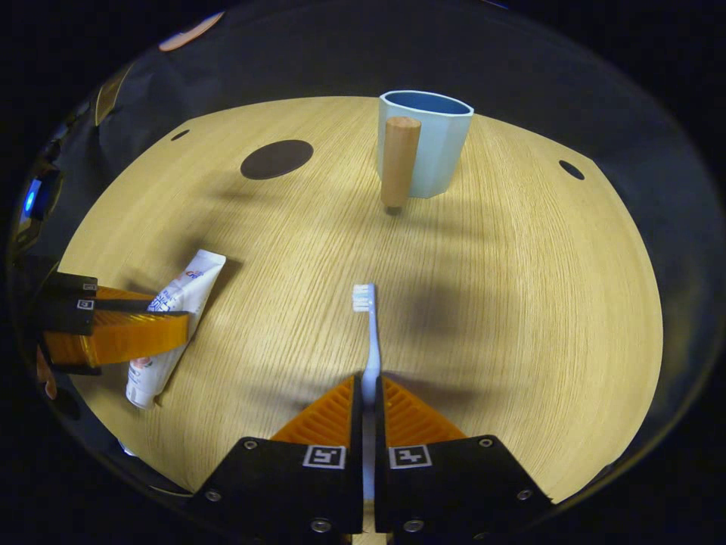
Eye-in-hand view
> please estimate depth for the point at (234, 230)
22.9 cm
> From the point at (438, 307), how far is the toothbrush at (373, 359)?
7.0 cm
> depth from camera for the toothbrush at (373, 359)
15.7 cm
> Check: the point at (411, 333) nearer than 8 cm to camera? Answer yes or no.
no
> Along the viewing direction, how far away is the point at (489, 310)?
18.3 cm
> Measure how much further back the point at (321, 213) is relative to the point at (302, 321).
4.9 cm
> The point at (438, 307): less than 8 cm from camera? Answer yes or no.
no
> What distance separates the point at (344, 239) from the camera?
21.8 cm
